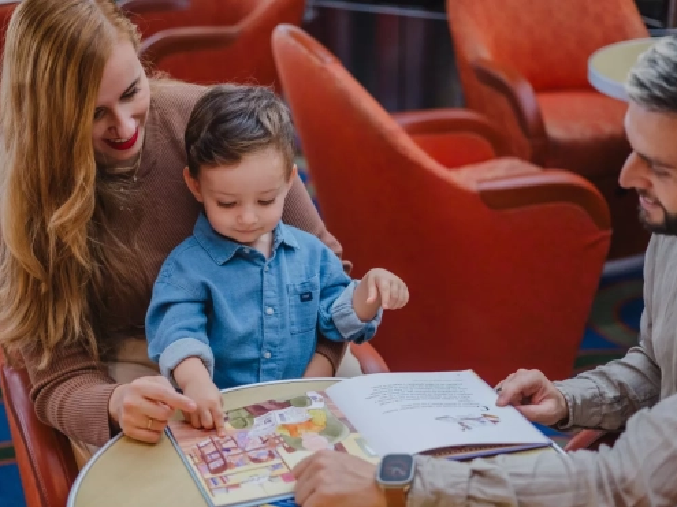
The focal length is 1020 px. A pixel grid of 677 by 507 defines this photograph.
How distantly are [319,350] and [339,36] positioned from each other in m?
3.67

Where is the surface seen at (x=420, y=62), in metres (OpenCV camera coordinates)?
(0.40, -0.94, 5.00)

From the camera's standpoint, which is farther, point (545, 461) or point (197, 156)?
point (197, 156)

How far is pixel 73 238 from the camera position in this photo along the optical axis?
163 cm

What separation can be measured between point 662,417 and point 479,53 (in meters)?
2.52

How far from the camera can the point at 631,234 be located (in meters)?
3.62

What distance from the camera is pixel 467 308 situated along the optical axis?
2.62 meters

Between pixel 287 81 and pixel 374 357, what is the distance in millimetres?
1098

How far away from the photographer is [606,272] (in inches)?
142

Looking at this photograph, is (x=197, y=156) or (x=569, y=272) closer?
(x=197, y=156)

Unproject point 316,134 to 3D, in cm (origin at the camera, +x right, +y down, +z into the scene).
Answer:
(-6, -32, 269)

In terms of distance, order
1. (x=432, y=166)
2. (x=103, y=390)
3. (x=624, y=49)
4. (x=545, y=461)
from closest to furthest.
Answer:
(x=545, y=461)
(x=103, y=390)
(x=432, y=166)
(x=624, y=49)

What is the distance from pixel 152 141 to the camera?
5.98 ft

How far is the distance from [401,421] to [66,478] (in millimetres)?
558

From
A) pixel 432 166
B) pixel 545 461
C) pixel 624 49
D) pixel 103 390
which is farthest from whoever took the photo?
pixel 624 49

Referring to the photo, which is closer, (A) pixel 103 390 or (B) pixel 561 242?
(A) pixel 103 390

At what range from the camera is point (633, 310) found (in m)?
3.36

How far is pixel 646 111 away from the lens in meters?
1.34

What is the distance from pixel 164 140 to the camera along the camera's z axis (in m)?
1.83

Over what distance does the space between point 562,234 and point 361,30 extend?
284 centimetres

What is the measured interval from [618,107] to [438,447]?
2.65m

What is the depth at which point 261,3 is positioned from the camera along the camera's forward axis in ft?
12.5

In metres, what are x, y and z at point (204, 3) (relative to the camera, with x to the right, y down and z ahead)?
(-0.52, -0.98, 3.95)
